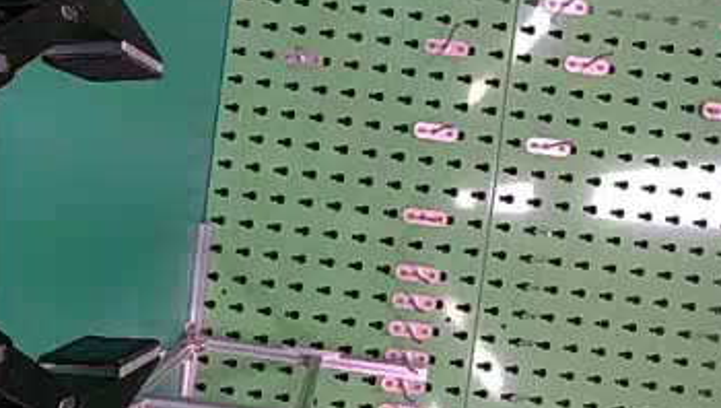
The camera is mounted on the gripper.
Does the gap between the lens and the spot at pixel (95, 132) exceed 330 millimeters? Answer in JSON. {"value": true}
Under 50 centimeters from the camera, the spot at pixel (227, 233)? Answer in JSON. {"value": false}
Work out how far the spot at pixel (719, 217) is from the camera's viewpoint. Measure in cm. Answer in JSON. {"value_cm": 77.8}
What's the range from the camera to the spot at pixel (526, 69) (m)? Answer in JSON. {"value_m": 0.775}
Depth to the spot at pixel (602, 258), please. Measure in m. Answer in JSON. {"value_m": 0.778}
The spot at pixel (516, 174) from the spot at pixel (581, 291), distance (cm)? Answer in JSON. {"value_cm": 24.0}
